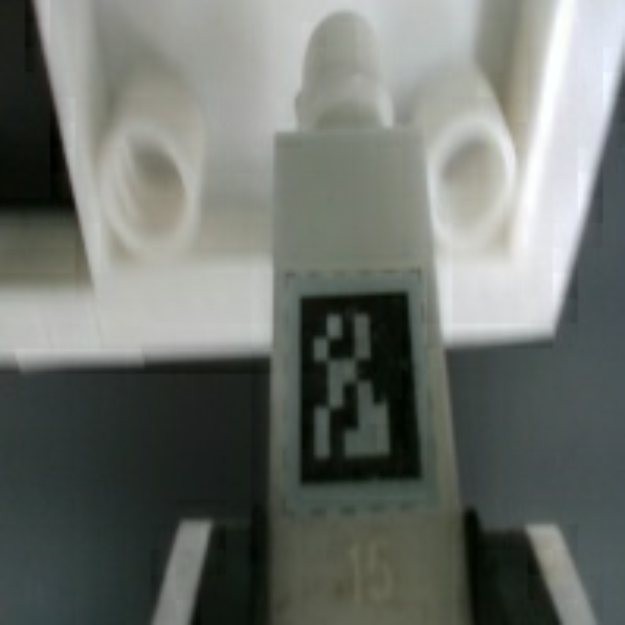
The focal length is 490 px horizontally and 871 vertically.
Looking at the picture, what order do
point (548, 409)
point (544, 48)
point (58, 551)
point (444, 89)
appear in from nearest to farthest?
point (544, 48) < point (444, 89) < point (548, 409) < point (58, 551)

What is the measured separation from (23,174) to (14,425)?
9.0cm

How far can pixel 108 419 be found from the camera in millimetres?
261

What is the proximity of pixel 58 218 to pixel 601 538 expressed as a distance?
32.7 centimetres

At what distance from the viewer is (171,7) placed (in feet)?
0.595

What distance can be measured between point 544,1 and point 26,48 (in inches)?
7.27

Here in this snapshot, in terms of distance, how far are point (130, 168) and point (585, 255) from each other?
20.0 centimetres

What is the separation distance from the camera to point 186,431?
266 mm

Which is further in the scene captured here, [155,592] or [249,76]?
[155,592]

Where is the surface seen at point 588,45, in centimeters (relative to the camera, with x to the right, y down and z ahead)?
(9.1, -4.9, 15.9)

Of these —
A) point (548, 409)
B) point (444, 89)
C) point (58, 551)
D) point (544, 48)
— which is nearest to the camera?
point (544, 48)

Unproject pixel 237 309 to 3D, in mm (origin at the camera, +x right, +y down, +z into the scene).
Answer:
(-30, -1, 201)

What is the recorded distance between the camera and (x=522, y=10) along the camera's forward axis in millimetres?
177

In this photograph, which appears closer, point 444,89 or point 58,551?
point 444,89

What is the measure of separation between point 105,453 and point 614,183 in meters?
0.261

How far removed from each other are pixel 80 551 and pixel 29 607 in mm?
53

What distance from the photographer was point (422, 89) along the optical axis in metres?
0.193

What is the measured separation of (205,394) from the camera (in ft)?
0.840

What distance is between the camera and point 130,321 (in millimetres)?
203

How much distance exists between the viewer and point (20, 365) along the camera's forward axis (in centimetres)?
24.5

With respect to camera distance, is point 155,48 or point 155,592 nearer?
point 155,48

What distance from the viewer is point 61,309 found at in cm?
19.9

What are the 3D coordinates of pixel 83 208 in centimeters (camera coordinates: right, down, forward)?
(-8.3, -2.1, 18.3)
